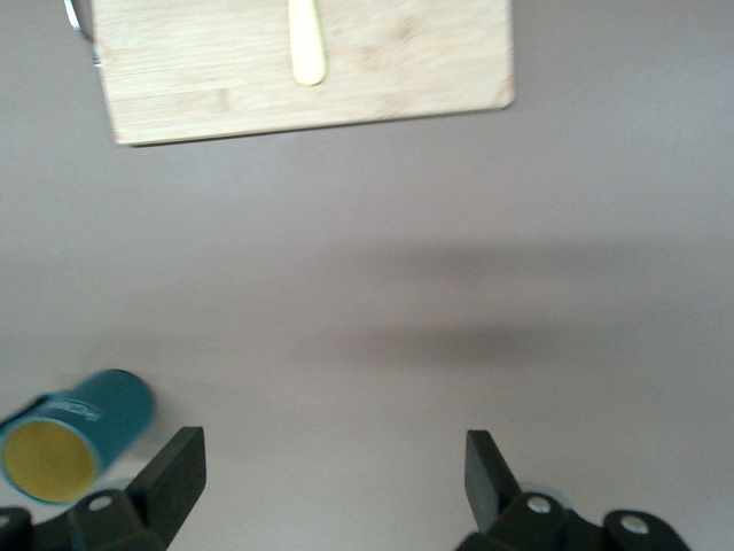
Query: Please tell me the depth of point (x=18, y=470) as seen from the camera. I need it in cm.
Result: 35.2 cm
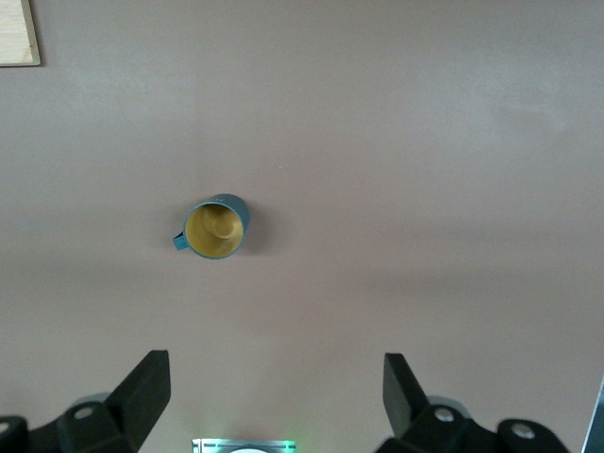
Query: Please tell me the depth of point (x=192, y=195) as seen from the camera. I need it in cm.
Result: 58.1 cm
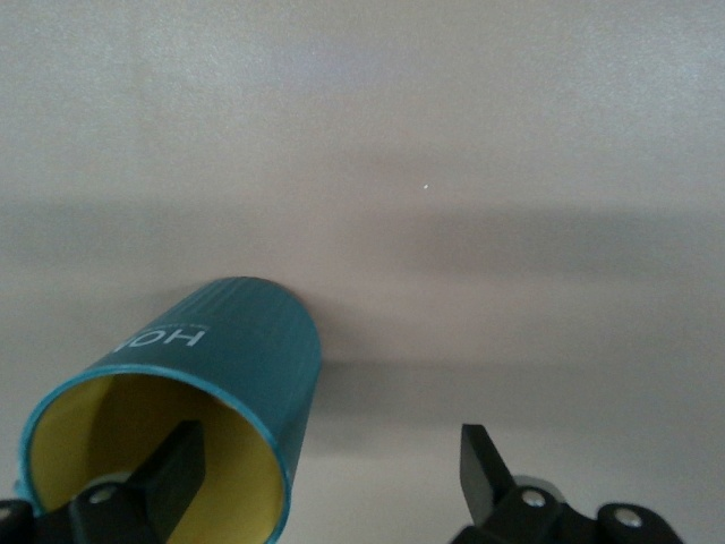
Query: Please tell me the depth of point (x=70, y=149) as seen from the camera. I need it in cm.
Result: 19.9 cm
